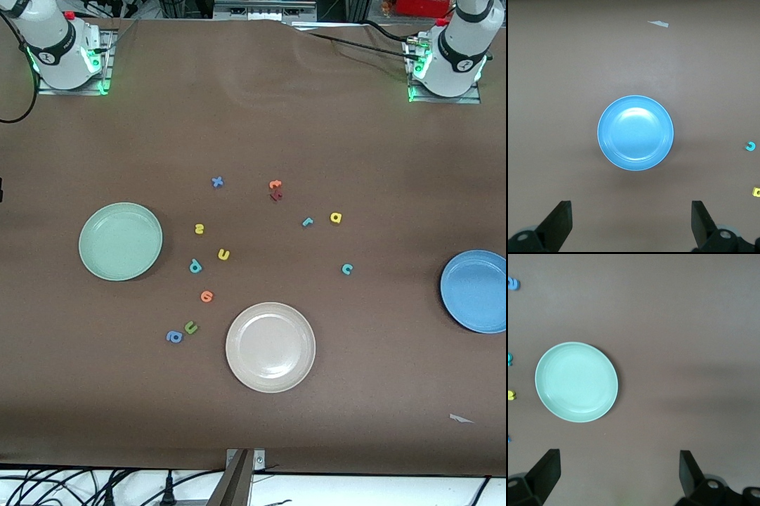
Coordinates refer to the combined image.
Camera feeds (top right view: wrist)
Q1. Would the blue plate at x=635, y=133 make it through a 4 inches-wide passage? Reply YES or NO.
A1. NO.

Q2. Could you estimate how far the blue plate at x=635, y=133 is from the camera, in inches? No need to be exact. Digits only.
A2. 22

